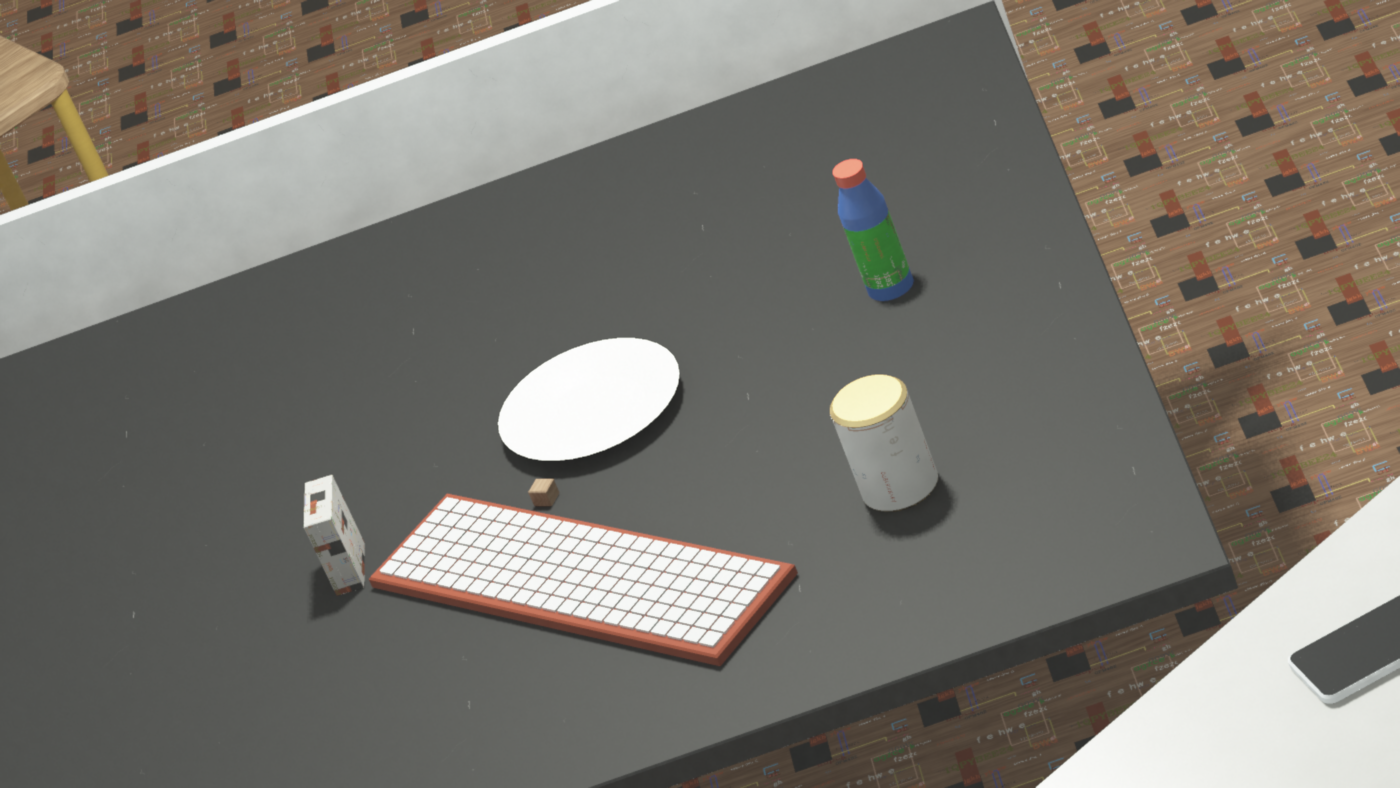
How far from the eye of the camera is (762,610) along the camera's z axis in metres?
3.798

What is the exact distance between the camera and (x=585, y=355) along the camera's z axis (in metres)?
4.203

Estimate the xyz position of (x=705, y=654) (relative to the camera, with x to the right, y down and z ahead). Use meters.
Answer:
(0.005, 0.235, 3.763)

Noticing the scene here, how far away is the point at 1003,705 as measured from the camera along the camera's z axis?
481.8 centimetres

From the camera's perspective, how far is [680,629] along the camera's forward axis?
3797mm

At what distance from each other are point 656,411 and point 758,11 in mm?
664

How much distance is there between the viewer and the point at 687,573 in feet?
12.663

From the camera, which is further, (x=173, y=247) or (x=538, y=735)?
(x=173, y=247)

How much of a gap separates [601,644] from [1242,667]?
29.85 inches

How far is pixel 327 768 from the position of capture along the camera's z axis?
3.830 metres

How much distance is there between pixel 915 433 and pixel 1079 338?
9.55 inches

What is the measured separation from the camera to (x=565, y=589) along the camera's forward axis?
3.901m

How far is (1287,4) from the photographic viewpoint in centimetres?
580.2

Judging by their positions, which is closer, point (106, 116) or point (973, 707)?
point (973, 707)

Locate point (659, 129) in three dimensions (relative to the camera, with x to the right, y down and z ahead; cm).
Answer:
(-4.4, -28.8, 453.6)

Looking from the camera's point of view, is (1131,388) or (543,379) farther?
(543,379)

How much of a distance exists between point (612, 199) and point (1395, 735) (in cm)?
149.6
